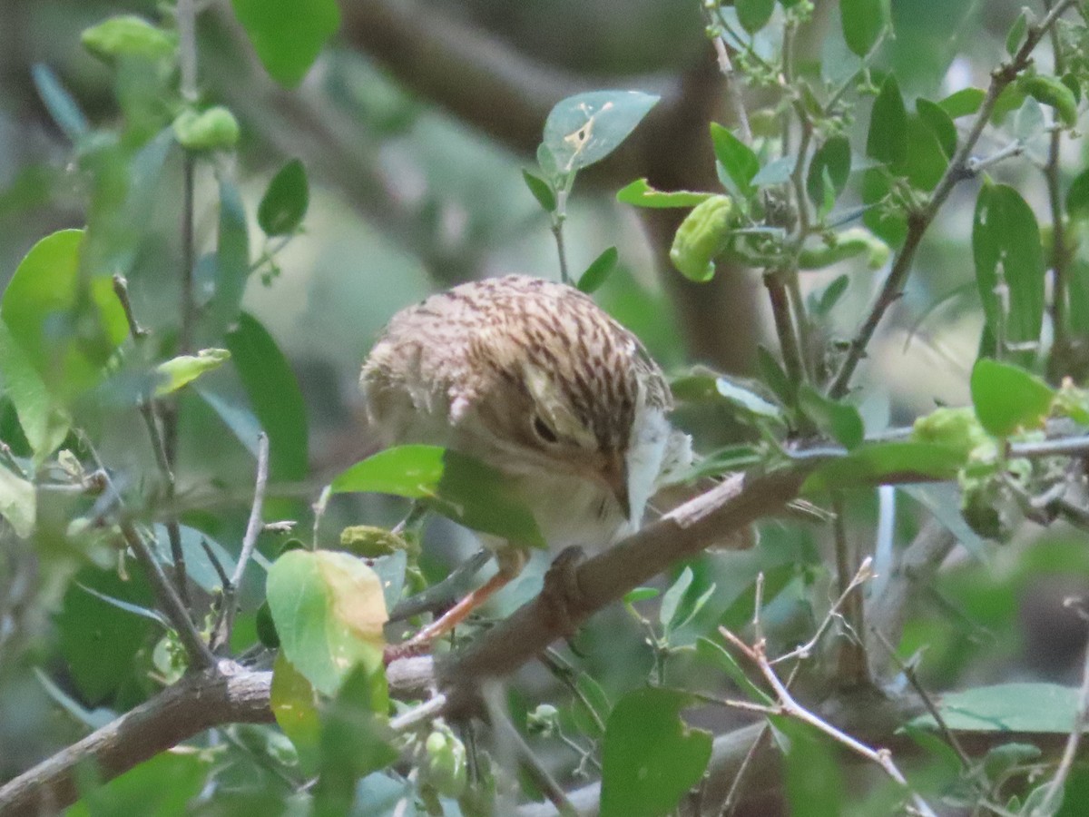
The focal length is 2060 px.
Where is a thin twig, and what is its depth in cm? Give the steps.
Location: (245, 543)
Endpoints: (221, 647), (267, 436)
Span in pixels = √((267 − 221)² + (647 − 436)²) = 216 px
Actual span ≈ 4.0 cm
Depth = focal length × actual span ÷ span in pixels = 2060 × 4.0 ÷ 216 = 38.1 cm
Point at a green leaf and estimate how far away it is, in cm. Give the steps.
Location: (446, 489)
Endpoints: (353, 465), (534, 519)
Span in pixels = √((534 − 353)² + (519 − 465)²) = 189 px
Actual span ≈ 3.4 cm
Depth = focal length × actual span ÷ span in pixels = 2060 × 3.4 ÷ 189 = 37.1 cm
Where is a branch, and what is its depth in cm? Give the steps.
Location: (613, 577)
Endpoints: (440, 685), (809, 463)
Span in pixels = √((809 − 440)² + (685 − 463)²) = 431 px
Actual span ≈ 8.0 cm
Depth = focal length × actual span ÷ span in pixels = 2060 × 8.0 ÷ 431 = 38.2 cm
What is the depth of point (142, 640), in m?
0.444
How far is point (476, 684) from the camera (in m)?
0.388
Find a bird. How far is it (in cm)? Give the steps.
Location: (529, 408)
Endpoints: (398, 314), (650, 497)
Span in pixels = √((650 − 398)² + (497 − 314)²) = 311 px
Actual span ≈ 7.2 cm
Depth = focal length × actual span ÷ span in pixels = 2060 × 7.2 ÷ 311 = 47.7 cm
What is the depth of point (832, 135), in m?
0.372
